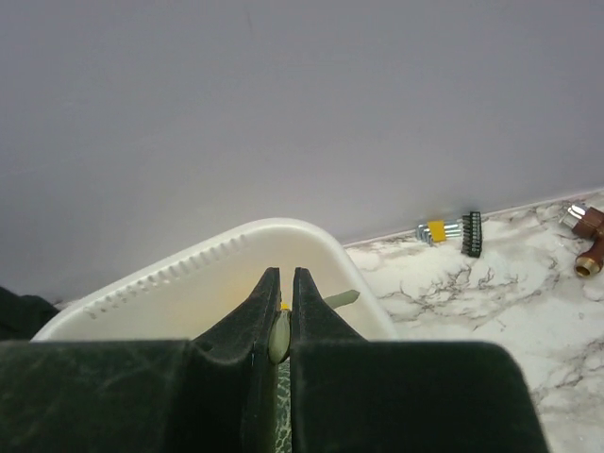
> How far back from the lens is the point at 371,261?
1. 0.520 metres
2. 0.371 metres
1
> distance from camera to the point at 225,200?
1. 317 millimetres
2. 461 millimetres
2
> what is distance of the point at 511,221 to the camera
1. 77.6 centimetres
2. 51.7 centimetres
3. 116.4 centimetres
2
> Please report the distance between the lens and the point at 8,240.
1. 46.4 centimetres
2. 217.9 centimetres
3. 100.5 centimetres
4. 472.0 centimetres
1
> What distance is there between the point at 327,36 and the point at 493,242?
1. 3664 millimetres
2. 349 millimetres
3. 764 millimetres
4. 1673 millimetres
2
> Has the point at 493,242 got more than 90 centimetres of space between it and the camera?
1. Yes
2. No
2
